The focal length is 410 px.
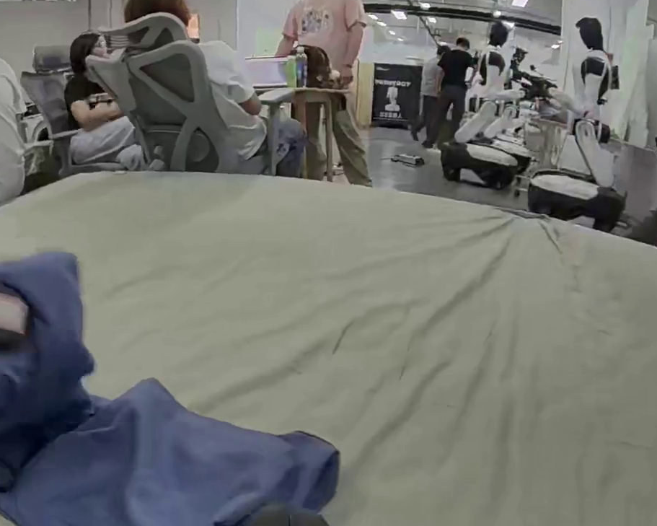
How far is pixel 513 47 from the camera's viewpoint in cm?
345.2

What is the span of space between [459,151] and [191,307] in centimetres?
359.8

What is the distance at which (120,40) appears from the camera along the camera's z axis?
1.08 m

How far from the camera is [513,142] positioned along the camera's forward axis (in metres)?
3.98

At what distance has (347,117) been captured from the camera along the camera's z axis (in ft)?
8.58

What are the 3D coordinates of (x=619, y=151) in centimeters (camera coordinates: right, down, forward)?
(236.5, -99.4, 279.3)

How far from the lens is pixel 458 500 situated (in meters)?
0.26

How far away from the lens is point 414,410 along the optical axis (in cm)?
34.4

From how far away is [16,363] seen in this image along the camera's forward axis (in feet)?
0.64

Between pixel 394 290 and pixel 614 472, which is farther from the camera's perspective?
pixel 394 290

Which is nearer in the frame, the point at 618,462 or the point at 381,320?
the point at 618,462

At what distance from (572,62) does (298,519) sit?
3.30 meters

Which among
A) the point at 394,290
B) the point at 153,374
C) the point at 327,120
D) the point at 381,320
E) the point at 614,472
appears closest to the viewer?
the point at 614,472

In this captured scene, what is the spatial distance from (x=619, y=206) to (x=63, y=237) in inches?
124.13

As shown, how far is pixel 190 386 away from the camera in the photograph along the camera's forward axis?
0.35 metres

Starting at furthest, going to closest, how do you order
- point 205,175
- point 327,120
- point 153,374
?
point 327,120, point 205,175, point 153,374

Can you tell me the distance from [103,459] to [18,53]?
756.7 centimetres

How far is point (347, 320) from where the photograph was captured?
477mm

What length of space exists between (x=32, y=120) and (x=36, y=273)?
10.016 feet

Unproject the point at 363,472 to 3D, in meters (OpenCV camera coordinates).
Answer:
(0.028, 0.155, 0.279)

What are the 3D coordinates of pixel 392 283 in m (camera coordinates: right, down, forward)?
(0.091, 0.027, 0.576)

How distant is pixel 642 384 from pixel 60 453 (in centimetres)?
58.5

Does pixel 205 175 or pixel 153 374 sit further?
pixel 205 175
